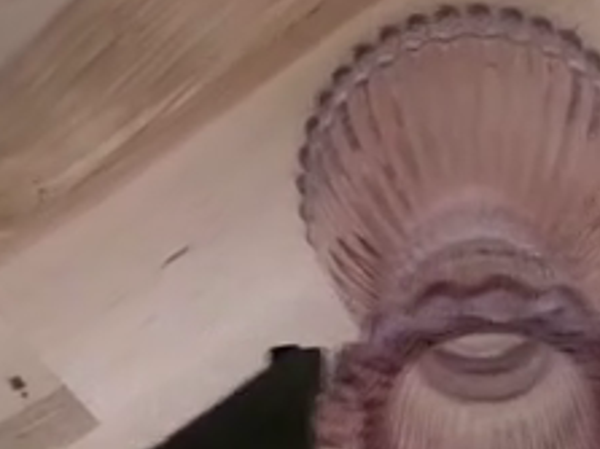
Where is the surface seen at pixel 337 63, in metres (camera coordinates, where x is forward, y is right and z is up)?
(0.170, 0.008, 0.031)

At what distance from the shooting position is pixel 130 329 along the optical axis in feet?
0.650

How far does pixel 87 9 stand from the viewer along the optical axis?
0.175 m

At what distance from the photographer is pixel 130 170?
185mm

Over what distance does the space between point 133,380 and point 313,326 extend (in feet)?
0.145

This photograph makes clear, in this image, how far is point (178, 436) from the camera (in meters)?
0.081

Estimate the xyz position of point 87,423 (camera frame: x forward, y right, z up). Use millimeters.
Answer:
(209, -48, -46)

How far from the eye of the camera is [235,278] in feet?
0.622

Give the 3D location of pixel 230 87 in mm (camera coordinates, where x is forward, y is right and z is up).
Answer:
(175, -13, 27)

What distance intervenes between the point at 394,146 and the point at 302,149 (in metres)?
0.038

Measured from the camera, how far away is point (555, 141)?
130mm

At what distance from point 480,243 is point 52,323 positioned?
124 millimetres

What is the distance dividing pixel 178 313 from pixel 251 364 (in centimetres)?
2.0

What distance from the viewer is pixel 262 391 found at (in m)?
0.092

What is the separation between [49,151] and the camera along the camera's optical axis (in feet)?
0.611

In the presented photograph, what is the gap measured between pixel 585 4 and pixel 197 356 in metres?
0.111

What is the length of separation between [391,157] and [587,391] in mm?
54

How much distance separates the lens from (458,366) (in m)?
0.105
